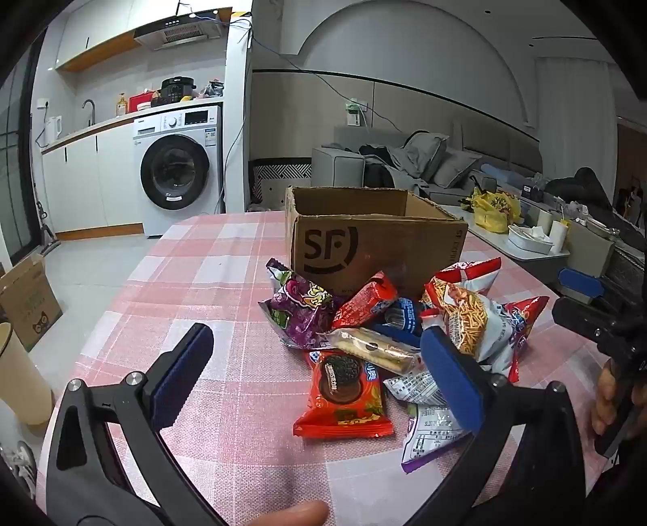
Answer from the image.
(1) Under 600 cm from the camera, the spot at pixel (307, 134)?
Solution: Yes
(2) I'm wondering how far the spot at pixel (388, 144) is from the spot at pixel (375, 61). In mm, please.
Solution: Around 1000 mm
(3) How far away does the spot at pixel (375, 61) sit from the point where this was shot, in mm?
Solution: Around 2066 mm
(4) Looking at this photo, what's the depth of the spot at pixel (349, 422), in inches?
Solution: Around 6.7 in
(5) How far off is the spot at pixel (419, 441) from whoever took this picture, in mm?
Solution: Around 141 mm
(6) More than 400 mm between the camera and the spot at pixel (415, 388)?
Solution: No
